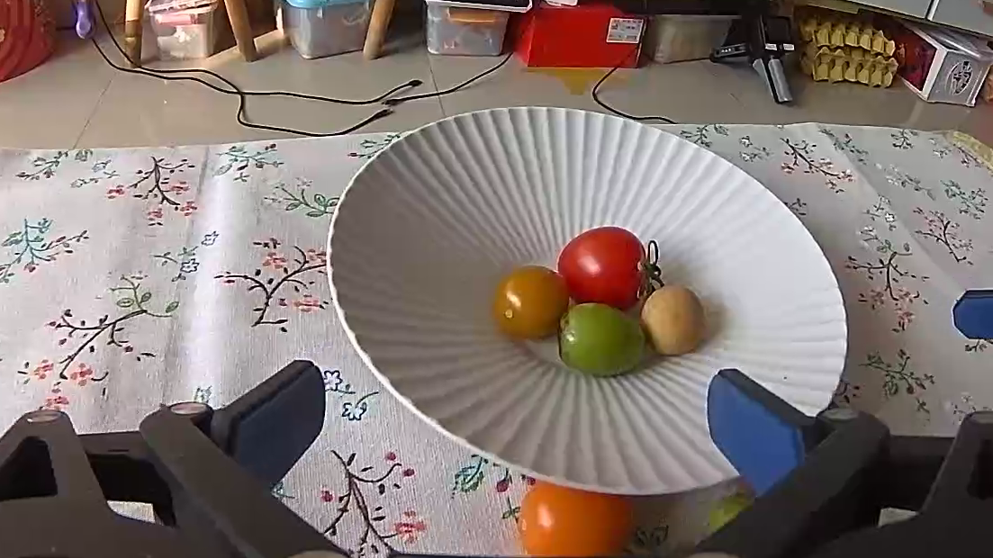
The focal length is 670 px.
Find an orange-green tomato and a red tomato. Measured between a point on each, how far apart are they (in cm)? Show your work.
Orange-green tomato: pixel (528, 304), depth ~ 25.4 cm
Red tomato: pixel (604, 264), depth ~ 26.4 cm
Difference across the image ~ 3.3 cm
Depth difference = 26.4 - 25.4 = 1.0 cm
Total distance = sqrt(difference across the image**2 + depth difference**2) = sqrt(3.3**2 + 1.0**2) = 3.4 cm
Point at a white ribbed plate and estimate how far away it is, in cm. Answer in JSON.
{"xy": [469, 199], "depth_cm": 30.1}
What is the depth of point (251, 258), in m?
0.28
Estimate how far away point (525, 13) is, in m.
1.19
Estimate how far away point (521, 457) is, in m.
0.19
